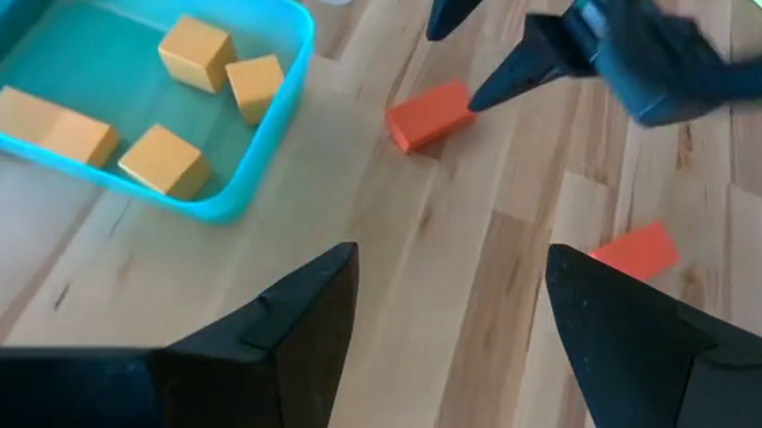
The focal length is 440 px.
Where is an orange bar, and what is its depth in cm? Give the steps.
Pixel: (434, 113)
Opposite edges: (421, 95), (440, 137)
Span in pixels = √((440 - 421)² + (137 - 95)²) = 46 px
Actual span ≈ 3.1 cm
Distance = focal length · actual span / span in pixels = 440 · 3.1 / 46 = 29.7 cm
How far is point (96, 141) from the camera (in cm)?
24.1
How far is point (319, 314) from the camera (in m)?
0.073
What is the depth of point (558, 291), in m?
0.099
